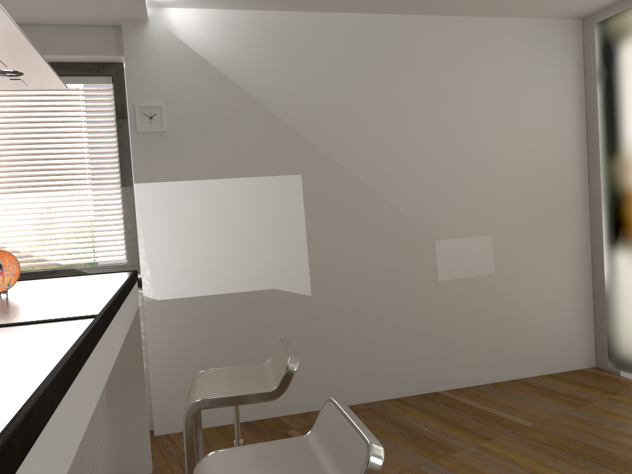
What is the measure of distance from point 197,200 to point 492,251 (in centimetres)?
221

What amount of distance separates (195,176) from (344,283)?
126cm

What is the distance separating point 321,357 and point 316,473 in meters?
2.48

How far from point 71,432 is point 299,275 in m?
2.72

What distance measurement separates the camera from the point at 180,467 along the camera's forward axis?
3.09 metres

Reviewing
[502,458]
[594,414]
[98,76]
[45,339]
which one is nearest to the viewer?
[45,339]

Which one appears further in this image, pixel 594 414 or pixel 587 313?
pixel 587 313

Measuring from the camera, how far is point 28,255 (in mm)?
3622

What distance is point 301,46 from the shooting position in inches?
147

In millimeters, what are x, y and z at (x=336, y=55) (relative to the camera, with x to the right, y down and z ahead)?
(139, -1259, 3790)

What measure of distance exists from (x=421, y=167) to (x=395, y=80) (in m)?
0.65

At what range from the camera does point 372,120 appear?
12.7ft

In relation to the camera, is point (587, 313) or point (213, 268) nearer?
point (213, 268)

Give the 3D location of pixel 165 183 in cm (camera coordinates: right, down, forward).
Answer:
(-97, -34, 353)

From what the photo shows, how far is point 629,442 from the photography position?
9.97 feet

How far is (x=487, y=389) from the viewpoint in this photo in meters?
4.03

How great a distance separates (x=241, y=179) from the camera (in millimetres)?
3654

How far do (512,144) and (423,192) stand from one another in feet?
2.70

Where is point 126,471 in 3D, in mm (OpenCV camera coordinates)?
(-1043, 1291, 3009)

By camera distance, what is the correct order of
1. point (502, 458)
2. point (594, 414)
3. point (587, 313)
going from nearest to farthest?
point (502, 458)
point (594, 414)
point (587, 313)

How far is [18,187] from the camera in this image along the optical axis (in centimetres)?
359

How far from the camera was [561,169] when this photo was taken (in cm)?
427

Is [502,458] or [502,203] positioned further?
[502,203]
